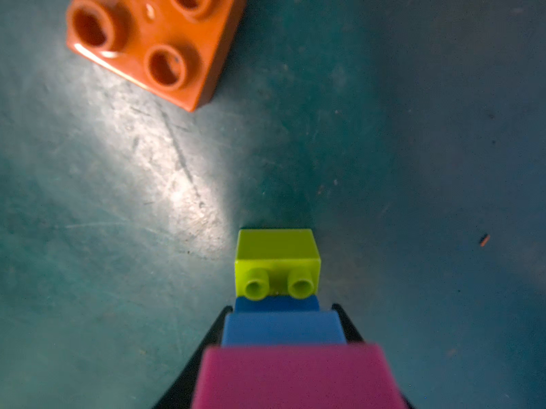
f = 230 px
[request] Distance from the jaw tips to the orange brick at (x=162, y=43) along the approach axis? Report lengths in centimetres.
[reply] 0.6cm
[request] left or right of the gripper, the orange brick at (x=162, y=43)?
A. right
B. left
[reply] B.
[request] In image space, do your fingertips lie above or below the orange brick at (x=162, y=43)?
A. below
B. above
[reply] A.
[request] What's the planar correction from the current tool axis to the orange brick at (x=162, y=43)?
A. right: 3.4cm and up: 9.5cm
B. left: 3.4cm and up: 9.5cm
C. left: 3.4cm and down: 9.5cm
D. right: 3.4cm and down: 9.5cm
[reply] B.
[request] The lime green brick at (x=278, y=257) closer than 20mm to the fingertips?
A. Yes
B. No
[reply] B.
